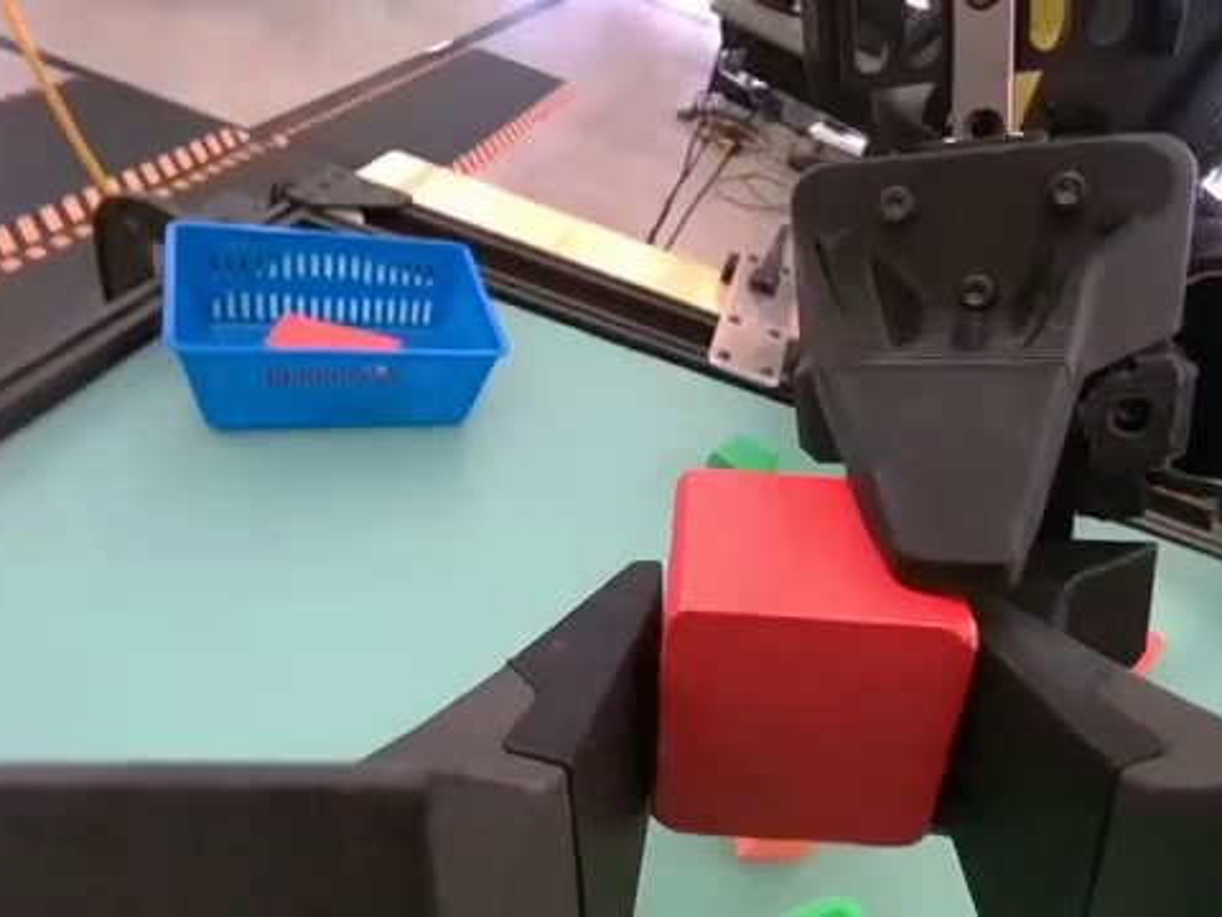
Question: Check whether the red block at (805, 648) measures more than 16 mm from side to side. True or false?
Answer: true

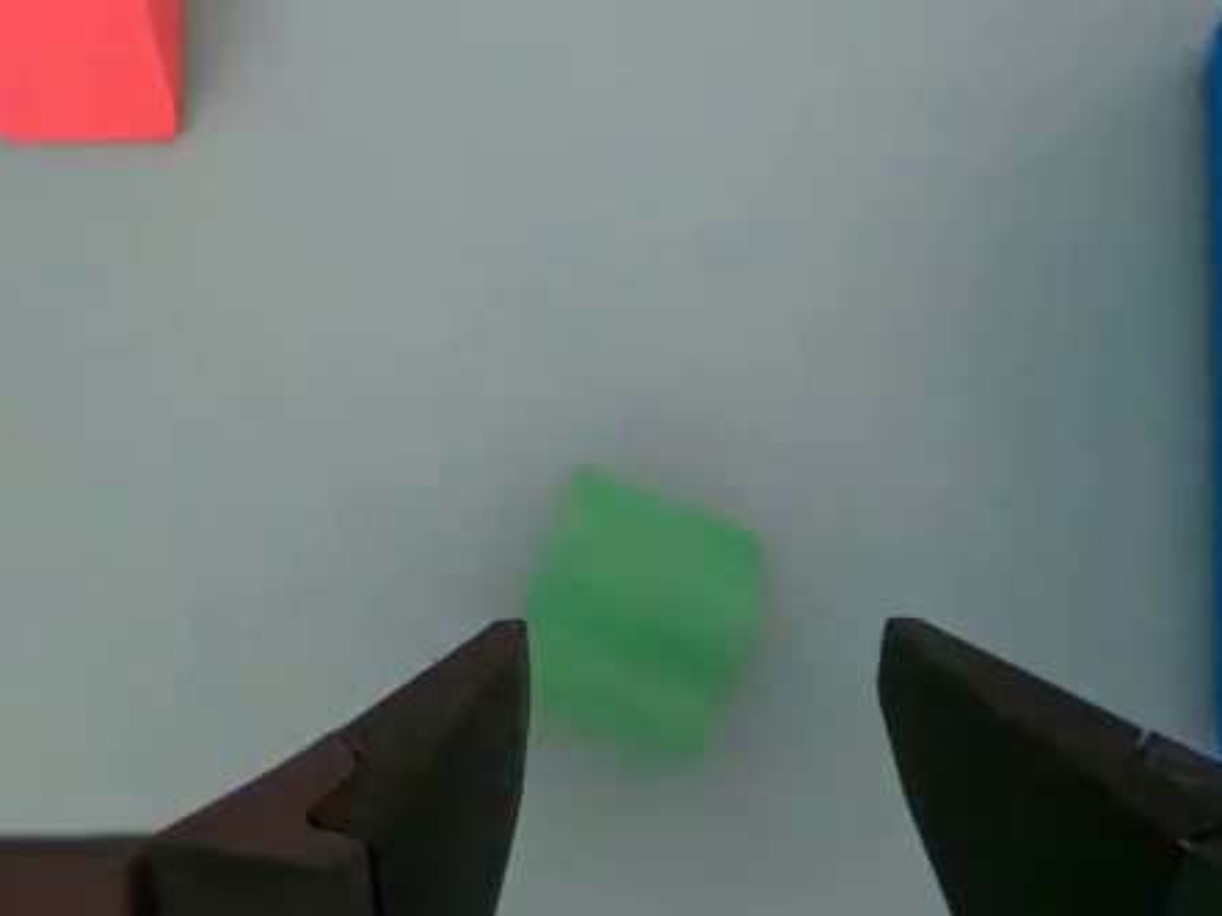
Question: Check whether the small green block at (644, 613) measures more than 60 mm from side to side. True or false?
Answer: false

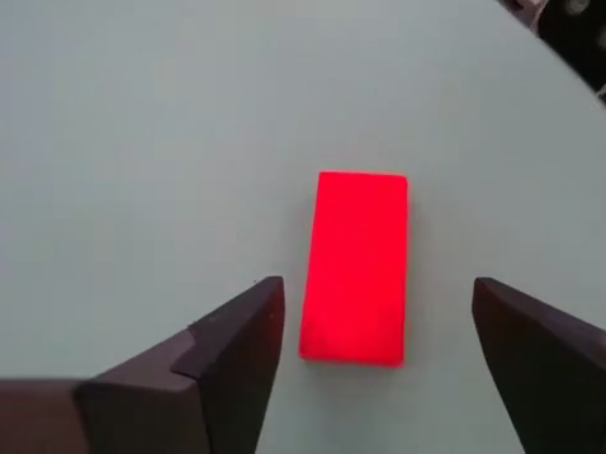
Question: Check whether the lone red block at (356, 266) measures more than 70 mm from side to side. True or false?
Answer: false

